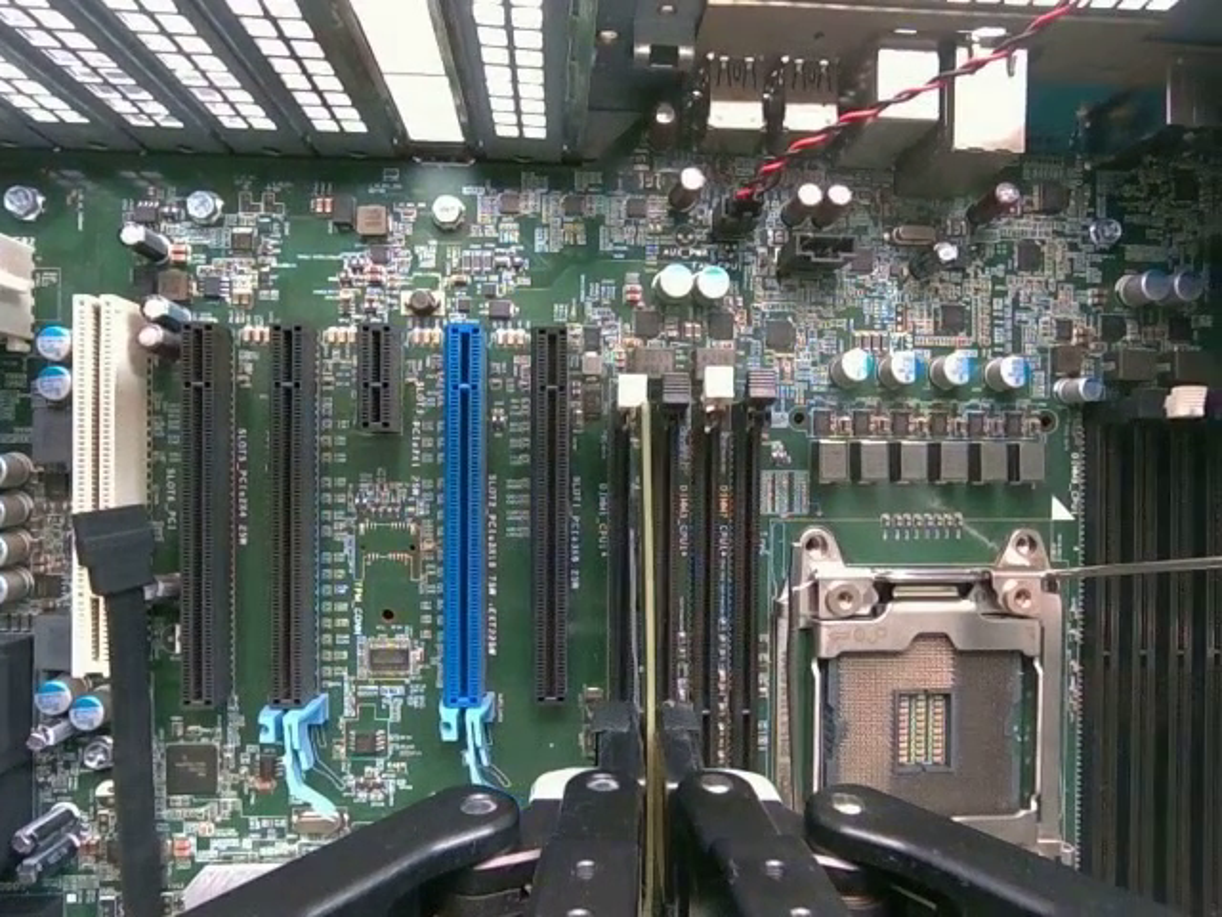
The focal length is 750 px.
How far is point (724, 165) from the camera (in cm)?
19.0
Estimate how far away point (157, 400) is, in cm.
18.2
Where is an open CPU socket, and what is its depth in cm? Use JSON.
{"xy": [917, 717], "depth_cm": 19.2}
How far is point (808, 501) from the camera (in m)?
0.193
